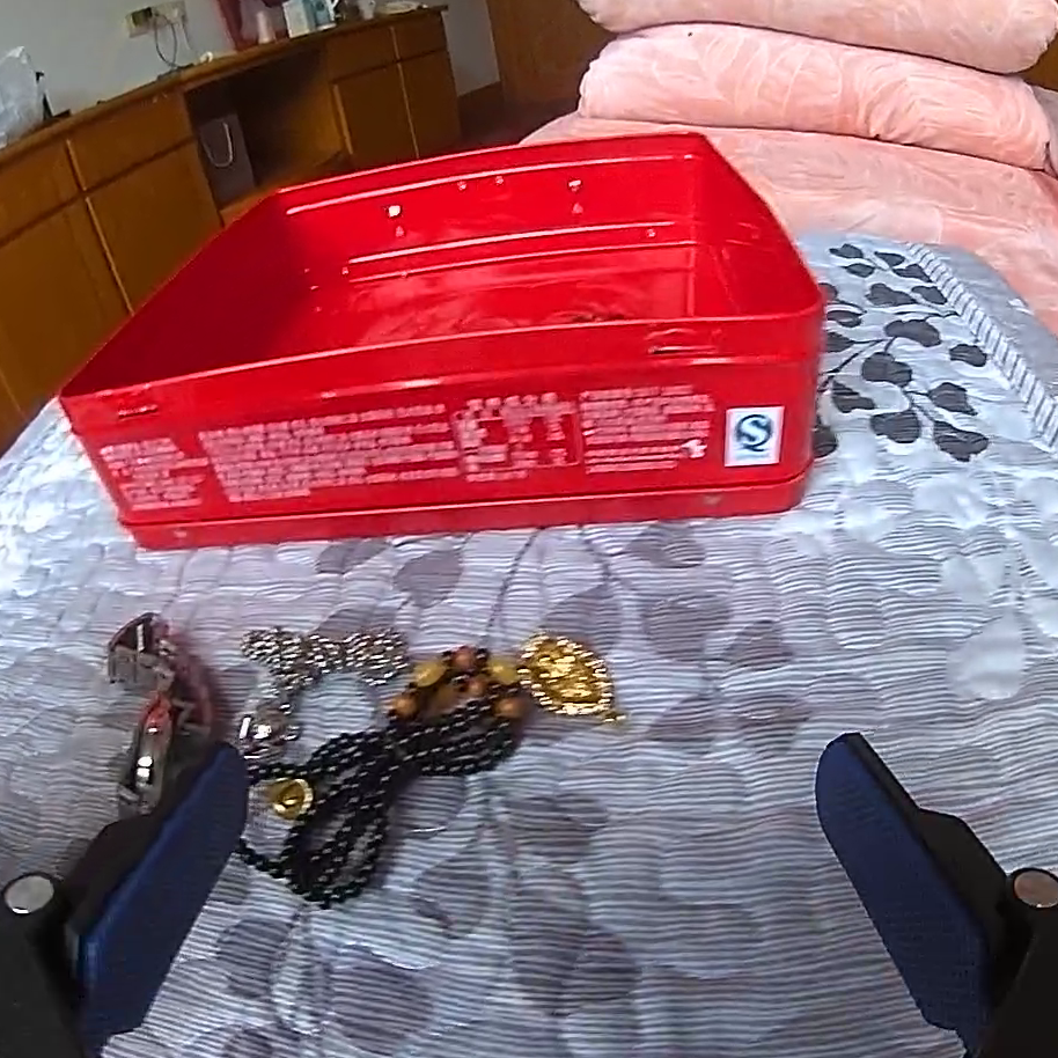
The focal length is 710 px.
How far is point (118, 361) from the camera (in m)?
0.232
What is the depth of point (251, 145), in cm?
186.1
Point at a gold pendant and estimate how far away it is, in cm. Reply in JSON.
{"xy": [560, 671], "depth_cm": 17.6}
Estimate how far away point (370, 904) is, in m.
0.140
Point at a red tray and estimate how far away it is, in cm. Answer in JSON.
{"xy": [566, 332], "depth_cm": 17.3}
